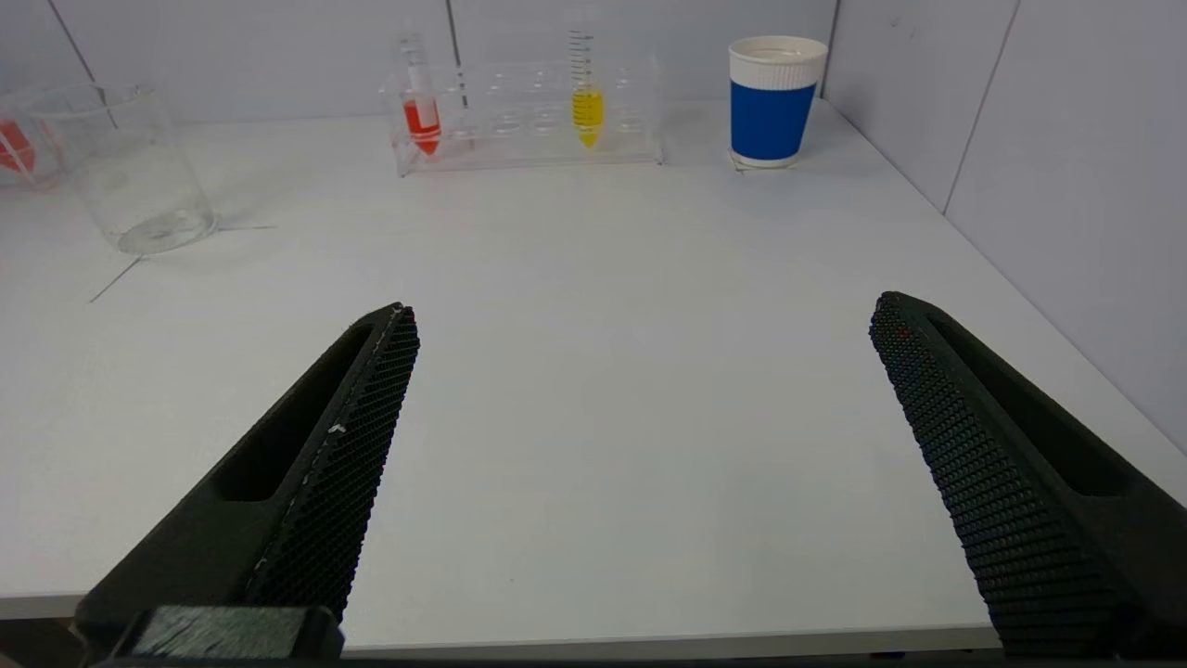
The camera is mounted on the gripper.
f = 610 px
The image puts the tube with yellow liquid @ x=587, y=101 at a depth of 51cm.
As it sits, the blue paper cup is 9cm tall.
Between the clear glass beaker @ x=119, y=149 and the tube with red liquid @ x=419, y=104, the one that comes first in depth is the clear glass beaker.
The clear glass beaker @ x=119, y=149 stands 10cm high.
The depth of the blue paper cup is 46cm.
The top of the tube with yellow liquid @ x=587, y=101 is 10cm above the table.
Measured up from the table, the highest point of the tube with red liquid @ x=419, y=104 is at 8cm.
